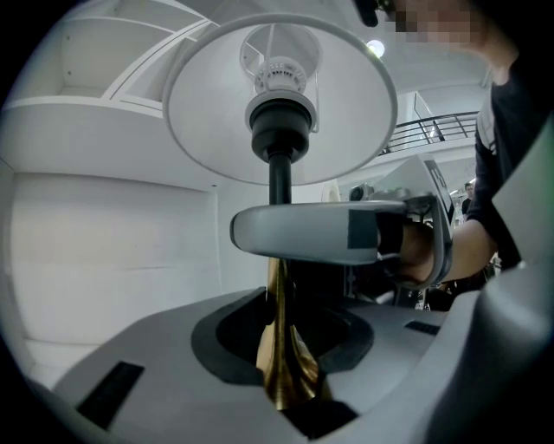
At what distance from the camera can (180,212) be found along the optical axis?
0.31 metres

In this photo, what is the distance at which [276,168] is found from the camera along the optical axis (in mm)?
90

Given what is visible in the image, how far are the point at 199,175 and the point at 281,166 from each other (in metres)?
0.29

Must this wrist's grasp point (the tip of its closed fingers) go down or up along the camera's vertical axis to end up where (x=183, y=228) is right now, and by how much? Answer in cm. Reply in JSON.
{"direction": "up", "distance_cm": 3.4}

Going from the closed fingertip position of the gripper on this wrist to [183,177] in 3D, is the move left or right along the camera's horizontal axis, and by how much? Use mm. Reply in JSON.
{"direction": "left", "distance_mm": 247}

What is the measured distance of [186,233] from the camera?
1.054ft

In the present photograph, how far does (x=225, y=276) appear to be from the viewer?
372 mm

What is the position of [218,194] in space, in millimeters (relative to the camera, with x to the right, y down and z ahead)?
(-191, -87, 393)

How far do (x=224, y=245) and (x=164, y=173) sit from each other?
260mm

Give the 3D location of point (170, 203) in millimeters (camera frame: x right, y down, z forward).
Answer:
(-293, -50, 293)

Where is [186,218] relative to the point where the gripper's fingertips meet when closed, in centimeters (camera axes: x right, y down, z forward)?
(-26.8, -6.1, 21.6)

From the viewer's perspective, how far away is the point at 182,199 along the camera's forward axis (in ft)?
1.05

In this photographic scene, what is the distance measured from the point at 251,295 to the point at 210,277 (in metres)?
0.35

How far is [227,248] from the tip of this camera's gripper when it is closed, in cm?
32.2

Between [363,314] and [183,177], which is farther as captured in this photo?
[183,177]

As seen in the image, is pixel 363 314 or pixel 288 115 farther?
pixel 288 115

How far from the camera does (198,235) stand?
347 mm

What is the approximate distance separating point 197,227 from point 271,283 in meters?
0.35

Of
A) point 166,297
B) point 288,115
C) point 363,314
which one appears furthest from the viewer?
point 166,297

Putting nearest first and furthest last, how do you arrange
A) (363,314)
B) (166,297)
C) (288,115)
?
(363,314) < (288,115) < (166,297)

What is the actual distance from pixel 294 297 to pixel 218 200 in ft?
1.27

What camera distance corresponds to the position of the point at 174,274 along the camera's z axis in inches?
10.94

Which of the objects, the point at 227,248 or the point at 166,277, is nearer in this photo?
the point at 166,277

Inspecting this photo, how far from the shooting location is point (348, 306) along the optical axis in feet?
0.20

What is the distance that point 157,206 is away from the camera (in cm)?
26.7

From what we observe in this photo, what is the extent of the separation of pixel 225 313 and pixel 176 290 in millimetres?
350

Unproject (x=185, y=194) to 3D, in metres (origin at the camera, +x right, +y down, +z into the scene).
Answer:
(-0.268, -0.078, 0.328)
